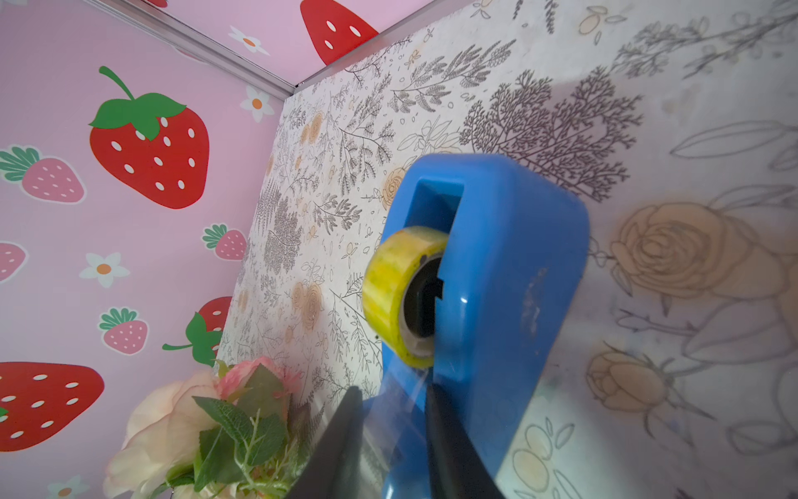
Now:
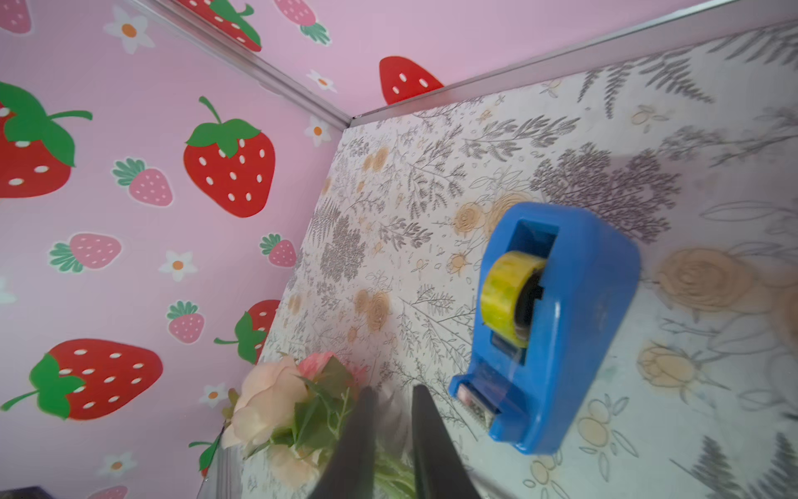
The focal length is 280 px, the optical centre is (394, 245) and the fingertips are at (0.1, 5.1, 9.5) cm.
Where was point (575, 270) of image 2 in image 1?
[485, 251]
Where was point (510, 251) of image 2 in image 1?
[406, 228]
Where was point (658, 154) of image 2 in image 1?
[612, 72]
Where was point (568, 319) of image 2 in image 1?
[482, 322]
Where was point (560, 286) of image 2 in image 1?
[466, 276]
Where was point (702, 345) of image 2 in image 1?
[674, 349]
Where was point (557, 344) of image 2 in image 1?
[471, 357]
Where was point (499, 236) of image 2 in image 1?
[397, 207]
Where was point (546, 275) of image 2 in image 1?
[446, 262]
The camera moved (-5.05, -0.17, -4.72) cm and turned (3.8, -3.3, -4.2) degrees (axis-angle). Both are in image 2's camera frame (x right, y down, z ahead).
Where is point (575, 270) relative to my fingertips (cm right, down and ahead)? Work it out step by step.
Match in image 1: (485, 251)
Lens distortion: small
Corrected for the turn = (485, 251) rotated by (-3.8, 3.3, 4.2) degrees = (502, 277)
Disparity in x = 502 − 575 = -73 px
Pixels from centre = 502 − 394 = 108 px
Depth = (focal length × move right − pixels from centre × move ahead) ÷ disparity = (280 × (-5.05) − 108 × (-4.72)) ÷ (-73) = (-1414 − (-509.76)) ÷ (-73) = -904.24 ÷ (-73) = 12.4 cm
Right of the camera = (x − centre x) × depth ÷ focal length = (575 − 394) × 12.4 ÷ 280 = 8.0 cm
Down from the camera = (y − centre y) × depth ÷ focal length = (270 − 245) × 12.4 ÷ 280 = 1.1 cm
From the fingertips = (right, down, depth) − fingertips = (8.0, 1.1, 12.4) − (0.1, 5.1, 9.5) = (7.9, -4.0, 2.9) cm
Between the fingers? no
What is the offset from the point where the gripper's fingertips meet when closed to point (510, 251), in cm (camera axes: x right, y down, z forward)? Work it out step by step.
Match in image 1: (406, 228)
Lens distortion: small
Corrected for the turn = (406, 228) rotated by (-3.8, 3.3, 4.2) degrees = (423, 248)
Disparity in x = 423 − 510 = -87 px
Pixels from centre = 423 − 394 = 29 px
Depth = (focal length × move right − pixels from centre × move ahead) ÷ disparity = (280 × (-5.05) − 29 × (-4.72)) ÷ (-87) = (-1414 − (-136.88)) ÷ (-87) = -1277.12 ÷ (-87) = 14.7 cm
Right of the camera = (x − centre x) × depth ÷ focal length = (510 − 394) × 14.7 ÷ 280 = 6.1 cm
Down from the camera = (y − centre y) × depth ÷ focal length = (251 − 245) × 14.7 ÷ 280 = 0.3 cm
From the fingertips = (right, down, depth) − fingertips = (6.1, 0.3, 14.7) − (0.1, 5.1, 9.5) = (6.0, -4.8, 5.2) cm
Between the fingers? no
